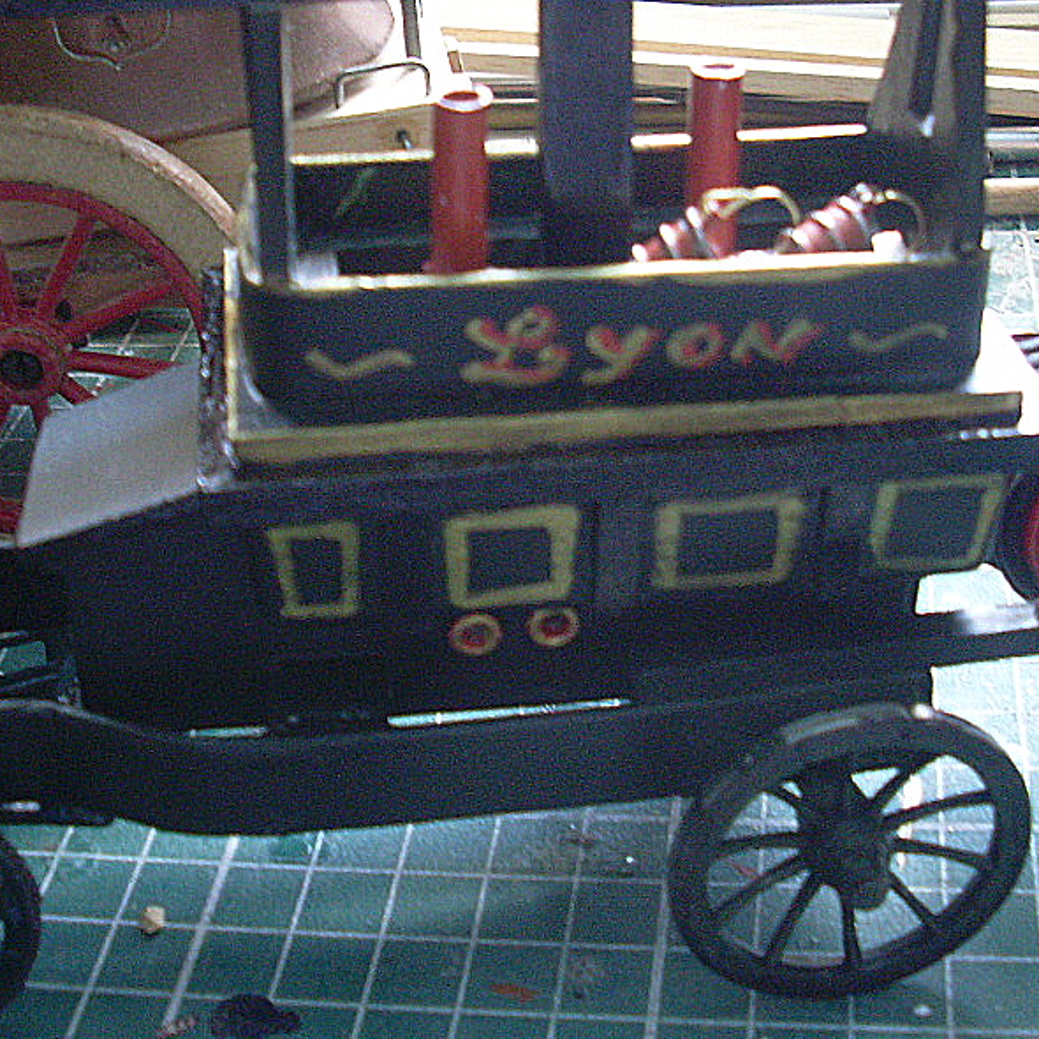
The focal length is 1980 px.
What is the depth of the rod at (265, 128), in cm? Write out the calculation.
Edge pixels: (260, 6), (281, 284)
Physical size ≈ 2.2 cm
Apparent size = √((281 - 260)² + (284 - 6)²) = 279 px
Distance from the camera = focal length × physical size / apparent size = 1980 × 2.2 / 279 = 15.6 cm
